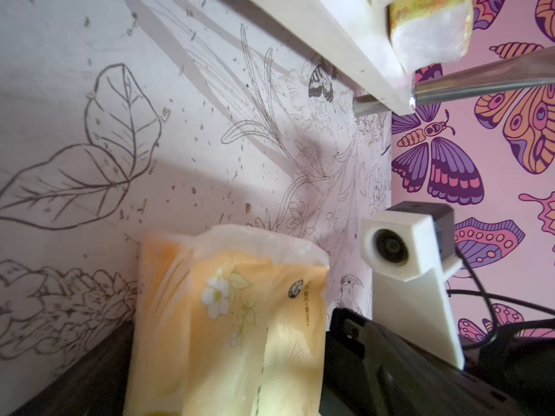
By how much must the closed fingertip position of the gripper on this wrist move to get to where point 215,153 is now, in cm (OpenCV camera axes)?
(-2.4, -7.6, 2.6)

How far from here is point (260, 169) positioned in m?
0.154

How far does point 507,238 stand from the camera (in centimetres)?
48.9

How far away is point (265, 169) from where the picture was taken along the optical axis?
0.158m

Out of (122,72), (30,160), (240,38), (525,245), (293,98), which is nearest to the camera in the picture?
(30,160)

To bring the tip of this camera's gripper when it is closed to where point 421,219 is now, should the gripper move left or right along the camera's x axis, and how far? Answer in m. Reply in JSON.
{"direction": "right", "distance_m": 0.080}

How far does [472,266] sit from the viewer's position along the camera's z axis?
52.2 centimetres

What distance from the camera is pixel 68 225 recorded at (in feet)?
0.231

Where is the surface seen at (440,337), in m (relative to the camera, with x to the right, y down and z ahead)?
(0.081, 0.061, 0.127)

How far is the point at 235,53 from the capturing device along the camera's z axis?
131 millimetres

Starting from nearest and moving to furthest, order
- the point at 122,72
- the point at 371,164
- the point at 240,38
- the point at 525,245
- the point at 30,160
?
1. the point at 30,160
2. the point at 122,72
3. the point at 240,38
4. the point at 371,164
5. the point at 525,245

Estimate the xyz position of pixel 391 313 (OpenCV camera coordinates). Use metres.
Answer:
(0.064, 0.056, 0.142)

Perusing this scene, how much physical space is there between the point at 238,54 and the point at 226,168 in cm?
6.4

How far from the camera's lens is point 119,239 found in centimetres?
8.4

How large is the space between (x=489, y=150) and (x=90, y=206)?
62.9 cm

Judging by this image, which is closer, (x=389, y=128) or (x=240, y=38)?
(x=240, y=38)

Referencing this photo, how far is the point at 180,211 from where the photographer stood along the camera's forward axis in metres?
0.105

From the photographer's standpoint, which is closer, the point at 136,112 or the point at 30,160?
the point at 30,160

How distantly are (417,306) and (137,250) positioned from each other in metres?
0.138

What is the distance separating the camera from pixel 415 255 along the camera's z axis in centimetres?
11.9

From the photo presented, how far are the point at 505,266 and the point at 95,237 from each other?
0.657 meters

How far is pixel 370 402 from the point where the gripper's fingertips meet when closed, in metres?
0.116

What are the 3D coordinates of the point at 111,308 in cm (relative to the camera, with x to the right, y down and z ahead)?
(-6.3, 3.6, 8.2)

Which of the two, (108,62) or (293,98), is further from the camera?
(293,98)

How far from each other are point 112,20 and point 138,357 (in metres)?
0.110

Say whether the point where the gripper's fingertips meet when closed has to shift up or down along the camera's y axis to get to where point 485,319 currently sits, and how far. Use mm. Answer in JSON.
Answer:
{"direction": "down", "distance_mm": 160}

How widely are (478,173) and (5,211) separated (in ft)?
2.114
